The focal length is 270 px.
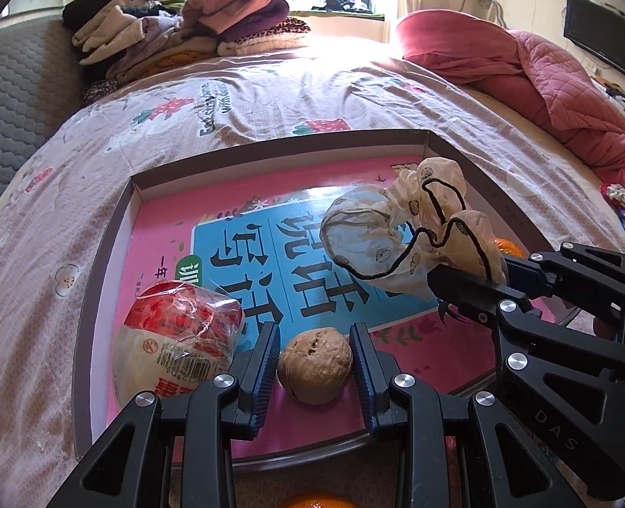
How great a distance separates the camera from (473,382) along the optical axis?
0.366 ft

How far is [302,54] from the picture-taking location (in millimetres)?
577

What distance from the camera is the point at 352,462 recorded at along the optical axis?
0.093 meters

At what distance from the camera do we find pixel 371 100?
0.364 m

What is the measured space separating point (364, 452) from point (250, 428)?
0.065m

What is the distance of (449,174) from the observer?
114 mm

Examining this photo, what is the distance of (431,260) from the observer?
4.48 inches

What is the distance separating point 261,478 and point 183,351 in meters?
0.070

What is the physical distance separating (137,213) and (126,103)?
0.455m

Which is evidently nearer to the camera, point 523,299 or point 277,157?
point 523,299

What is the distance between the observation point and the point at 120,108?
1.331 feet

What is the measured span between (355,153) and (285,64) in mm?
446

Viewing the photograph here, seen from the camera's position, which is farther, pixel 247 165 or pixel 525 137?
pixel 525 137

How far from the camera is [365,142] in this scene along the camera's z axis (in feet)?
0.784

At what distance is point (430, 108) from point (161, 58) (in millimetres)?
1006

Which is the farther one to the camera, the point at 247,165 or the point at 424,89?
the point at 424,89

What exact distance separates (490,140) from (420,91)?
0.196m

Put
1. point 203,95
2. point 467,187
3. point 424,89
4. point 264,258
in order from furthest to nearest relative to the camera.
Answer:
point 424,89 → point 203,95 → point 467,187 → point 264,258

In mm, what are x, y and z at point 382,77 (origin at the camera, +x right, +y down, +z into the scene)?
(138, -356, 442)

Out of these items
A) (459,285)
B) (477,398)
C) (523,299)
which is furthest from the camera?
(459,285)

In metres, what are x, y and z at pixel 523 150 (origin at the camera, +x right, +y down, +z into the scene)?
(0.323, -0.162, 0.296)

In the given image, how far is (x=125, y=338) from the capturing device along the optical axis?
8.3cm

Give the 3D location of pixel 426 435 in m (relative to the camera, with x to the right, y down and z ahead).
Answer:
(0.029, 0.046, 0.052)
